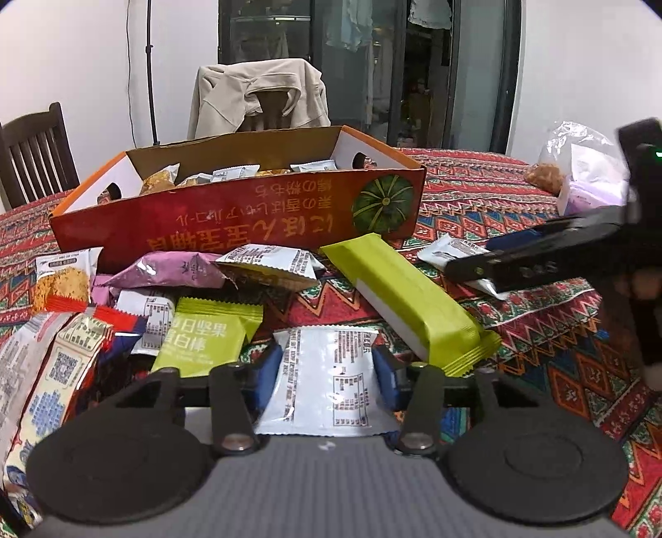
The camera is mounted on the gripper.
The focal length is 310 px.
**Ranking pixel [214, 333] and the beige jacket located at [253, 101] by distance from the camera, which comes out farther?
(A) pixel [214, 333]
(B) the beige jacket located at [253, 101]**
(B) the beige jacket located at [253, 101]

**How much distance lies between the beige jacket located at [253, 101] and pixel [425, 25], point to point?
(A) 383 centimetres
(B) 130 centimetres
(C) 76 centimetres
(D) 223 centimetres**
(D) 223 centimetres

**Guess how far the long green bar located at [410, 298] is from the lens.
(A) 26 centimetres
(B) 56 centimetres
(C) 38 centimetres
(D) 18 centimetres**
(D) 18 centimetres

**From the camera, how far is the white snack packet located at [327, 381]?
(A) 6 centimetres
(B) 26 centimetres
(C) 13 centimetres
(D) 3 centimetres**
(C) 13 centimetres

